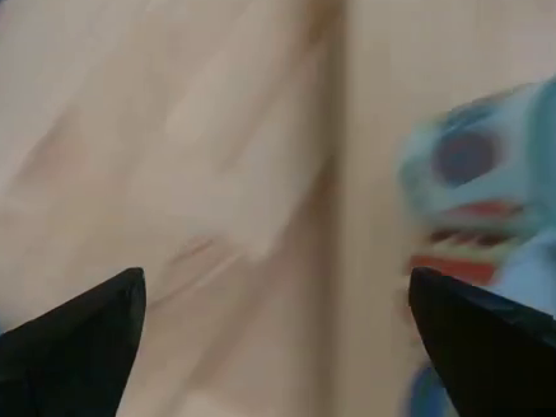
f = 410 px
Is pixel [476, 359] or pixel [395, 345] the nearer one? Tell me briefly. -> Should be pixel [476, 359].
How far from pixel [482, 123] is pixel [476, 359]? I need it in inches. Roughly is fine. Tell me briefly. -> Close to 5 inches.
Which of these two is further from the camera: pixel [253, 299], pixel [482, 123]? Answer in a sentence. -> The more distant is pixel [253, 299].
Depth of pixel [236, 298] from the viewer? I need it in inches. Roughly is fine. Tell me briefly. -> Somewhere near 9 inches.
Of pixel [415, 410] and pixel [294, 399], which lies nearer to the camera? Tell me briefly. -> Pixel [415, 410], I think.
